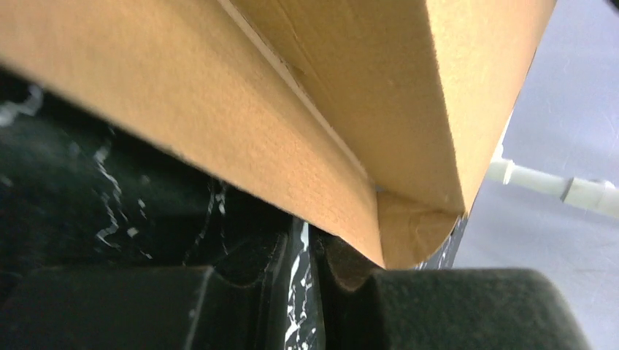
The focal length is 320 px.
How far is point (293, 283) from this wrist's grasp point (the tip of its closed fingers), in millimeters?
50

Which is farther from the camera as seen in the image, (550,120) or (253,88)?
(550,120)

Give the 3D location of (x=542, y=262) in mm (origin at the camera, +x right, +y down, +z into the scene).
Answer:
(426, 150, 556)

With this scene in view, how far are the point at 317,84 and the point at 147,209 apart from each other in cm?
7.1

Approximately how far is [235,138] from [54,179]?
45 millimetres

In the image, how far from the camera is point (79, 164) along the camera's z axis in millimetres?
80

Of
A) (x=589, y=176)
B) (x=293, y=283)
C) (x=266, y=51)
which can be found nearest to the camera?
(x=266, y=51)

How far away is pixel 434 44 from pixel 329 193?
0.224ft

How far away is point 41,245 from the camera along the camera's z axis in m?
0.079

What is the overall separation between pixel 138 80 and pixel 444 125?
0.299 ft

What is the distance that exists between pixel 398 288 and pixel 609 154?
680 millimetres

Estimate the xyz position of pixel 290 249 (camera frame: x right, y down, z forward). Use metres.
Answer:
(-0.007, 0.036, 0.161)

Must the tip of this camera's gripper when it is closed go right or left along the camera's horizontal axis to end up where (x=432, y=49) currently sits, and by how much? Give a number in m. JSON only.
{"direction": "right", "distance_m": 0.035}

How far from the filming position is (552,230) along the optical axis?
0.546 metres

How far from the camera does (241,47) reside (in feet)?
0.311

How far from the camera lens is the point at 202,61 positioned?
0.081 meters

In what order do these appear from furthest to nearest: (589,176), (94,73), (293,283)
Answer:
(589,176) → (293,283) → (94,73)

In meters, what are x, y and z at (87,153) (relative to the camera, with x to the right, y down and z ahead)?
(-0.056, -0.006, 0.081)

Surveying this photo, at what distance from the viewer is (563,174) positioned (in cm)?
54.0

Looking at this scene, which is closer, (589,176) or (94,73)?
(94,73)

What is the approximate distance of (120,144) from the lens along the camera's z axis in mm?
86

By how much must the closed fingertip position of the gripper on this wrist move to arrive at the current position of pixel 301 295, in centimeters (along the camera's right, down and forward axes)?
(0.1, 5.3, 4.0)

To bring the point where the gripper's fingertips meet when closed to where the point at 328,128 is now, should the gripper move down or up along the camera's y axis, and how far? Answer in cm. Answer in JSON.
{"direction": "up", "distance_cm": 3.9}

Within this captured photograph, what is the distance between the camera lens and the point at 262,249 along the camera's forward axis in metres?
0.094

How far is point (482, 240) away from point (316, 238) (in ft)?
2.040

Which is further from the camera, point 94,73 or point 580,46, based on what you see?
point 580,46

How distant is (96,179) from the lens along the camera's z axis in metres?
0.084
